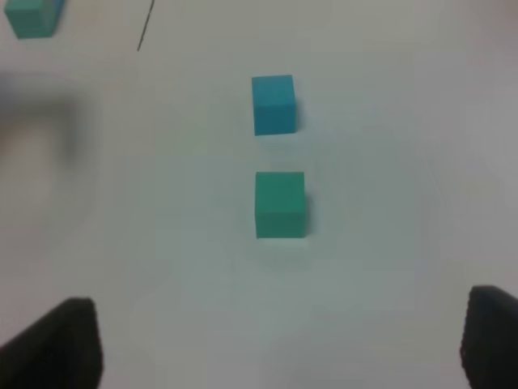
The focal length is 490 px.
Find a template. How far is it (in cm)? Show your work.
Pixel: (32, 18)
Opposite edges: (8, 19), (59, 19)
Size in the image = 59 − 8 = 51 px
True size ≈ 5.8 cm
Distance from the camera = focal length × true size ÷ size in the image = 490 × 5.8 ÷ 51 = 55.7 cm
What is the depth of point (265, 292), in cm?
38.2
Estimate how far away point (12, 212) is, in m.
0.430
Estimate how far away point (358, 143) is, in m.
0.480
